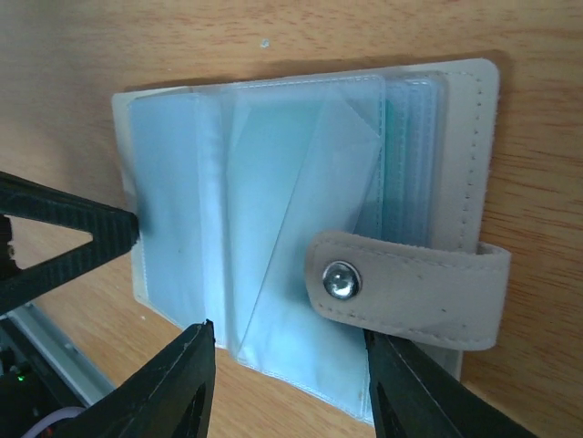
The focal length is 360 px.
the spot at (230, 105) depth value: 4.5 inches
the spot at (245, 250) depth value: 4.8 inches
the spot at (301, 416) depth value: 5.2 inches
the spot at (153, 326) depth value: 7.4 inches
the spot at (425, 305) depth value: 3.0 inches
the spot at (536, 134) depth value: 3.0 inches
